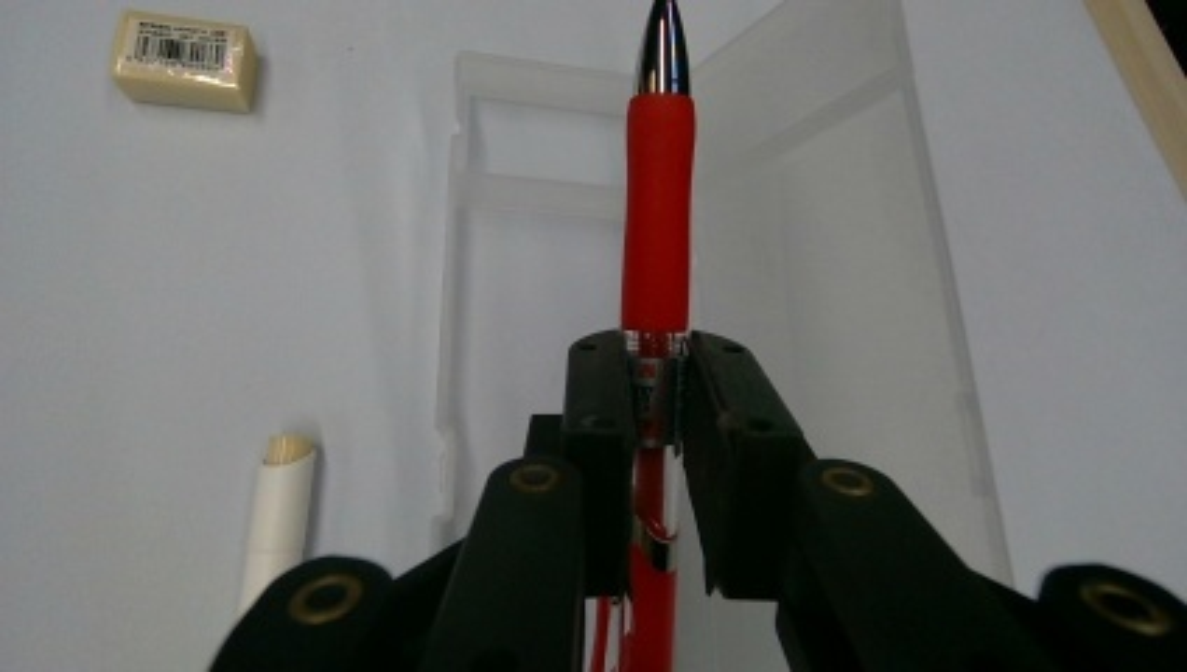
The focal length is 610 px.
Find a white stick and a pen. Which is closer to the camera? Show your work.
White stick: pixel (284, 516), depth ≈ 14.9 cm
Pen: pixel (659, 228), depth ≈ 9.2 cm
Depths: 9.2 < 14.9
Answer: pen
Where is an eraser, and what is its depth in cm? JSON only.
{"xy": [188, 57], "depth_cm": 17.2}
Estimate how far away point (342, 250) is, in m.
0.181
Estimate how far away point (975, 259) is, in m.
0.238
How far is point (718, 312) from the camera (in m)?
0.188
